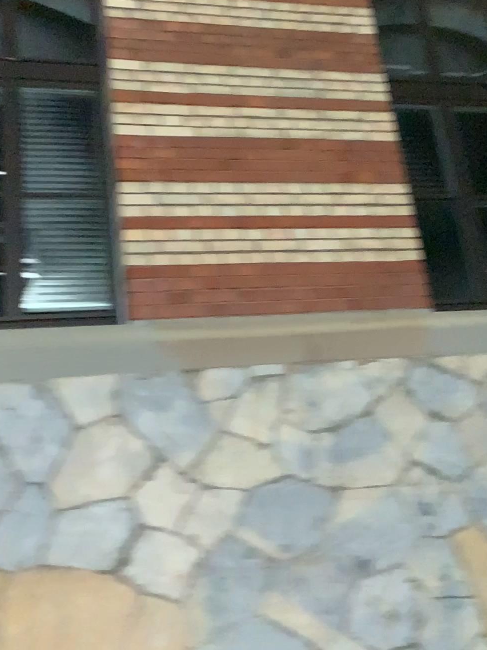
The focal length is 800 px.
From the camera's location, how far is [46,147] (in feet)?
15.0

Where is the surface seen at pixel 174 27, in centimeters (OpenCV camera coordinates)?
(-42, -178, 469)

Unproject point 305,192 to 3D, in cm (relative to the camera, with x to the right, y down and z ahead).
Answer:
(35, -76, 451)

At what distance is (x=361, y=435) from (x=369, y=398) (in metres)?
0.20

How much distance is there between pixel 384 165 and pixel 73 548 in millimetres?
2697

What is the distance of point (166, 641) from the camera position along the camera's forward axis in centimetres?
352

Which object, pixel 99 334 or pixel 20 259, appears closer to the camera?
pixel 99 334

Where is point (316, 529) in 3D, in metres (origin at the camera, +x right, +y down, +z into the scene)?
(0.34, 0.95, 3.82)

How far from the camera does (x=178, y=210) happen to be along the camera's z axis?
431 centimetres

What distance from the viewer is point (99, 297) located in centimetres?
446

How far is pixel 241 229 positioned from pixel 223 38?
1262 mm

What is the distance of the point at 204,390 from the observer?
390 cm

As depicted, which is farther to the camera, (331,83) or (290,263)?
(331,83)

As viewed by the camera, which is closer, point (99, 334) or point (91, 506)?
point (91, 506)

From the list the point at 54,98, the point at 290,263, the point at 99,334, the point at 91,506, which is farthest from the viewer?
the point at 54,98

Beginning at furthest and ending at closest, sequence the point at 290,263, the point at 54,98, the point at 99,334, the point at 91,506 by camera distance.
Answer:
1. the point at 54,98
2. the point at 290,263
3. the point at 99,334
4. the point at 91,506

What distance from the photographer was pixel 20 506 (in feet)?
11.8

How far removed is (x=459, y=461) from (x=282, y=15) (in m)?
2.86

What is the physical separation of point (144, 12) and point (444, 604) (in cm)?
364

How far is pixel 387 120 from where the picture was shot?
477cm

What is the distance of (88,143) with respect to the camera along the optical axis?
183 inches

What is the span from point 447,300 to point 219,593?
2.18 meters

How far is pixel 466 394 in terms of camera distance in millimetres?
4217
